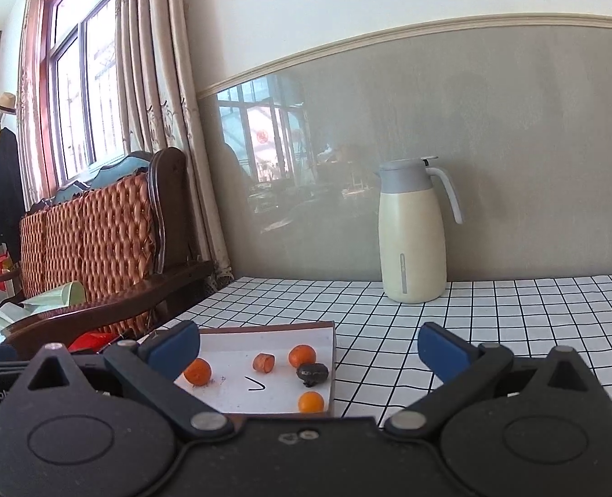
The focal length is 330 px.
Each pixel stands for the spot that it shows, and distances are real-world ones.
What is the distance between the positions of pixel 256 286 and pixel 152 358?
784 mm

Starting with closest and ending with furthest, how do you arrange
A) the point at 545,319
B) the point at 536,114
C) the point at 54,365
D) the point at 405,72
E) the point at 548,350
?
the point at 54,365 < the point at 548,350 < the point at 545,319 < the point at 536,114 < the point at 405,72

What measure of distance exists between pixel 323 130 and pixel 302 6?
1.132 feet

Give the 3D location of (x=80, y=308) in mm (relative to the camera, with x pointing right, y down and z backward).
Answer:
(-476, 127, -593)

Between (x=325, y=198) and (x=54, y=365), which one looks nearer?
(x=54, y=365)

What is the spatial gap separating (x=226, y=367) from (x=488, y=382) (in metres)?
0.501

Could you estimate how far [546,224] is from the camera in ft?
1.902

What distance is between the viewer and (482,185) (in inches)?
24.80

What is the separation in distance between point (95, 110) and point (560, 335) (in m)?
1.968

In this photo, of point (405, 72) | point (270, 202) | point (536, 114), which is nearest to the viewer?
point (536, 114)

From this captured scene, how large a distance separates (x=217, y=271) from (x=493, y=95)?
853 millimetres

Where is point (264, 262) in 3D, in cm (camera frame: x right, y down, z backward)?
(-11.6, 4.0, -94.8)

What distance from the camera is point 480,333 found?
48.1 centimetres

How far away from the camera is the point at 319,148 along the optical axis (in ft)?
2.562

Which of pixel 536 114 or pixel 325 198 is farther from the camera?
pixel 325 198

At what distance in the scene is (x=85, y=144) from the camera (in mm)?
1439

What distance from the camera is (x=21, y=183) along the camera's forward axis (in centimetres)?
161.9

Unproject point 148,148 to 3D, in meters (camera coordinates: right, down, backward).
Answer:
(-0.491, -0.307, -0.939)

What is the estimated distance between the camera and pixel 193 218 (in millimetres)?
942

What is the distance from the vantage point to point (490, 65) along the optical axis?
0.546m

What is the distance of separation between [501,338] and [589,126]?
1.572ft

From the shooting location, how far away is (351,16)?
2.142 ft
